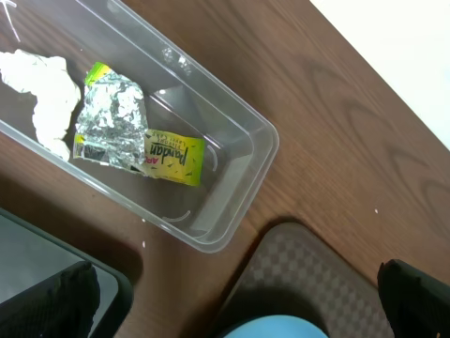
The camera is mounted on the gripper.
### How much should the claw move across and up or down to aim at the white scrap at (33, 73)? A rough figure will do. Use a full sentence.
To face the white scrap at (33, 73) head-on, the hand should translate 7 in left and 1 in up.

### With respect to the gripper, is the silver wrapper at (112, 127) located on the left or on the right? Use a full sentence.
Measured against the claw, the silver wrapper at (112, 127) lies left.

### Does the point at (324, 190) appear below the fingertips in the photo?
Nope.

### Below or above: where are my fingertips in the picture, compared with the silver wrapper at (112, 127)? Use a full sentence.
In the picture, the fingertips are below the silver wrapper at (112, 127).

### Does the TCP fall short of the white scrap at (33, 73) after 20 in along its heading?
nope

